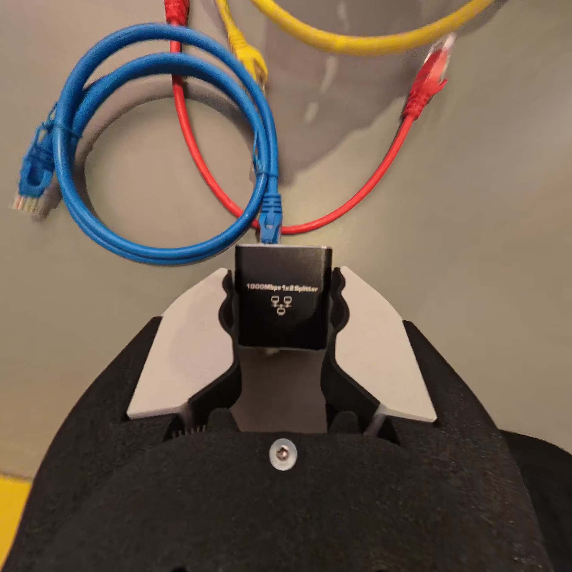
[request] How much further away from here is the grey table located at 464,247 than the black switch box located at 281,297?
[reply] 2.7 centimetres
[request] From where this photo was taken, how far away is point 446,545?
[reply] 3.9 centimetres
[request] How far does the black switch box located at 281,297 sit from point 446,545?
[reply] 10.1 centimetres
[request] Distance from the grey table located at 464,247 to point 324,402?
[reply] 13.6 centimetres
